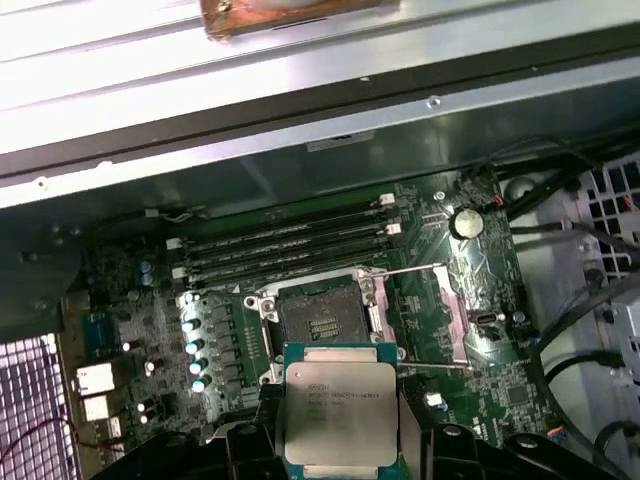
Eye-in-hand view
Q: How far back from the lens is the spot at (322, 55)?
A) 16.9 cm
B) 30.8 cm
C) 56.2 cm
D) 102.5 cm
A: B
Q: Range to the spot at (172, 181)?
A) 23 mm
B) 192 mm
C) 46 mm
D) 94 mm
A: B
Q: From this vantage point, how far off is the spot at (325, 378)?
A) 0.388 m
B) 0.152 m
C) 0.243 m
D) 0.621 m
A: B
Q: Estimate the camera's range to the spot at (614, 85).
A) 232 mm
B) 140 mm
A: B
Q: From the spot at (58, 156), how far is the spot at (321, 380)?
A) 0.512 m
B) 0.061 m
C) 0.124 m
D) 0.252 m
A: C
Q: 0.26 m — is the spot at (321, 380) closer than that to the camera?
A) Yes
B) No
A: A
